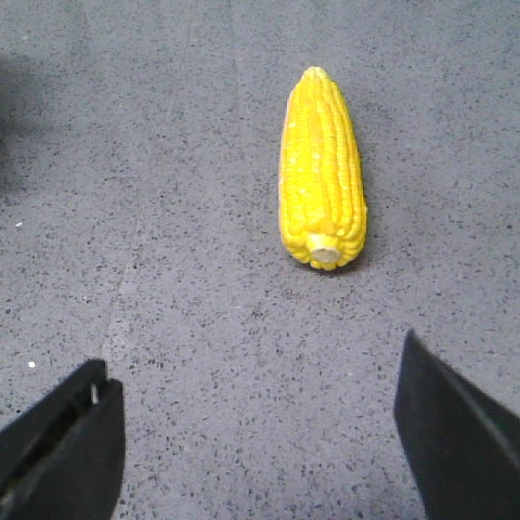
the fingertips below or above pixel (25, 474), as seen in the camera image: above
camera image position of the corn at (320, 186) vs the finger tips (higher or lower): higher
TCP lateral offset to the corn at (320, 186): right 3.7 cm
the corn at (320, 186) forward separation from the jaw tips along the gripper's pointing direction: 19.5 cm
